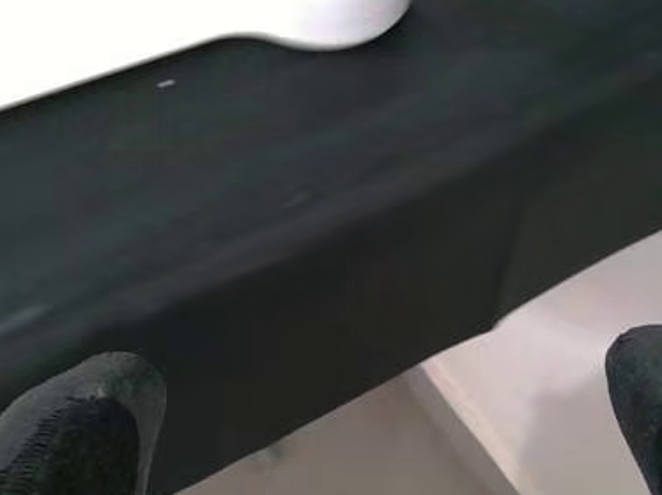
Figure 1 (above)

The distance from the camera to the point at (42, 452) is 7.2 centimetres.
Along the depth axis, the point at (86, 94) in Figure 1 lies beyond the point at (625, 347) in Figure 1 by 10.4 centimetres.
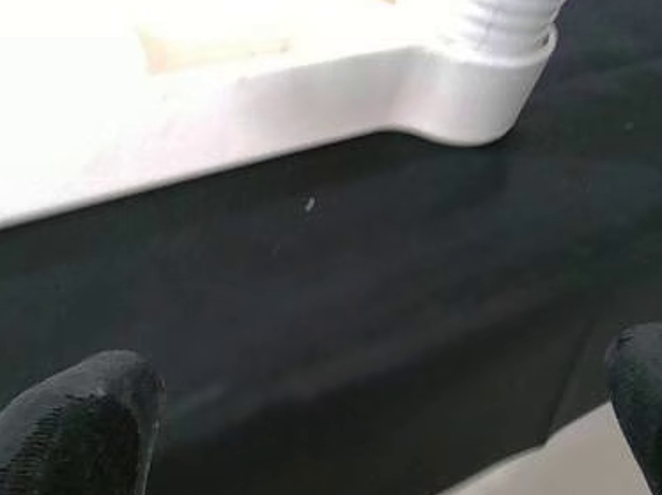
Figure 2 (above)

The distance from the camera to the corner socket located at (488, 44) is 27.1 centimetres.
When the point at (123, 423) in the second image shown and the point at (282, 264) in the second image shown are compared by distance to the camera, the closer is the point at (123, 423) in the second image shown.
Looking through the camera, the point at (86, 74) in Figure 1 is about 19.8 centimetres away.
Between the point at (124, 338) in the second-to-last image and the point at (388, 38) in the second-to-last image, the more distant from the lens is the point at (388, 38) in the second-to-last image.
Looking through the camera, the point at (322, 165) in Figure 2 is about 28.0 centimetres away.
